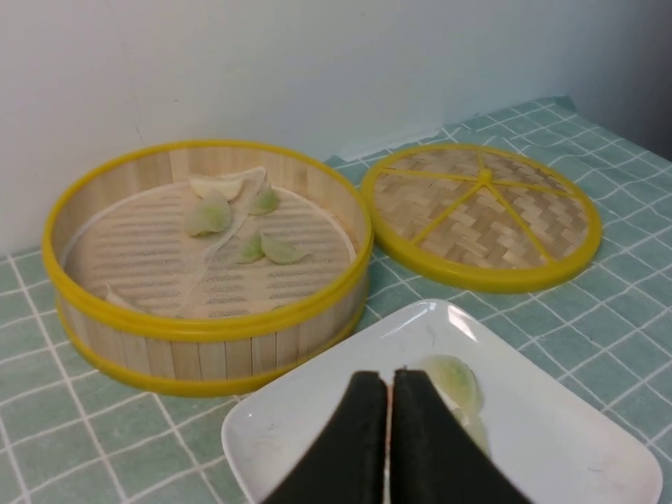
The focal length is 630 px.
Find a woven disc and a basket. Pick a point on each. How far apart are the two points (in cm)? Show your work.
Woven disc: at (488, 222), depth: about 63.7 cm
Basket: at (261, 291), depth: about 52.5 cm
Offset in the image plane: about 21.8 cm
Depth offset = 63.7 - 52.5 = 11.2 cm
Distance = sqrt(offset in the image plane^2 + depth offset^2) = sqrt(21.8^2 + 11.2^2) = 24.5 cm
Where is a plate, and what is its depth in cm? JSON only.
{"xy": [566, 456], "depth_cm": 45.3}
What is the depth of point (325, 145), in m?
0.74
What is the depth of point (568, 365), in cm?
53.2
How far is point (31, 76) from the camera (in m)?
0.50
